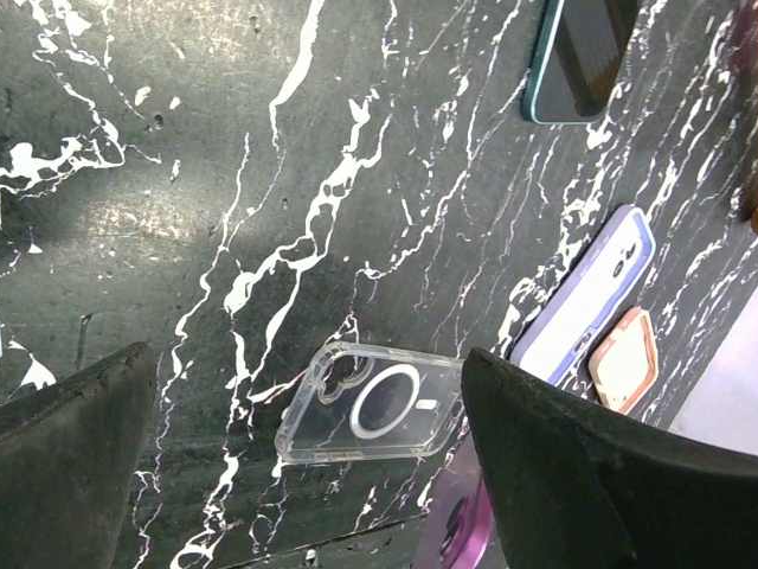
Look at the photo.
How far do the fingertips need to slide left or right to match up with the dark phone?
Right by 14.9 centimeters.
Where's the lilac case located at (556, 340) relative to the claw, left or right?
Right.
